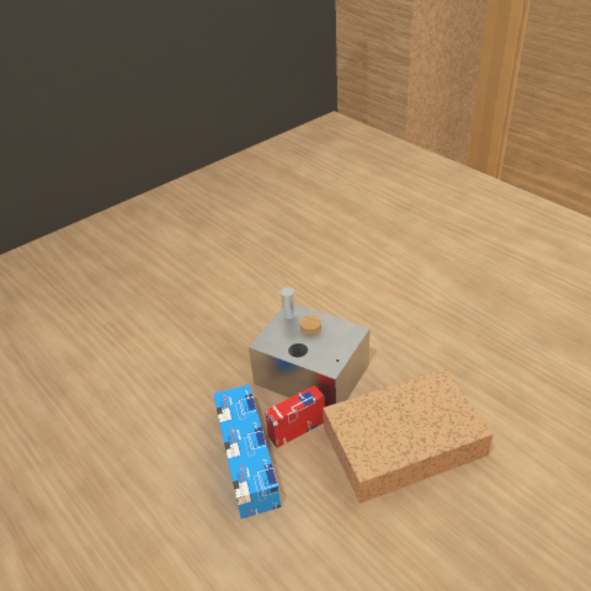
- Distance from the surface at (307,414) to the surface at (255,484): 110 mm
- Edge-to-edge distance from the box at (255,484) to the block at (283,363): 31 mm
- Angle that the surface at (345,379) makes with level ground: 90°
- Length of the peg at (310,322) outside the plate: 8 mm
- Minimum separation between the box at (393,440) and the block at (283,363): 12 mm
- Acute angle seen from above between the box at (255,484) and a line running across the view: 75°
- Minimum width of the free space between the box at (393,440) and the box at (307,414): 7 mm
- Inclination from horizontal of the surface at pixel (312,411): 90°
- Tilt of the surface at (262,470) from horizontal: 0°
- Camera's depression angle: 40°
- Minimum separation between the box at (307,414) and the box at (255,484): 8 mm
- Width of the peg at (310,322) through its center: 27 mm
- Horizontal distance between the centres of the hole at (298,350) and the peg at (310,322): 43 mm
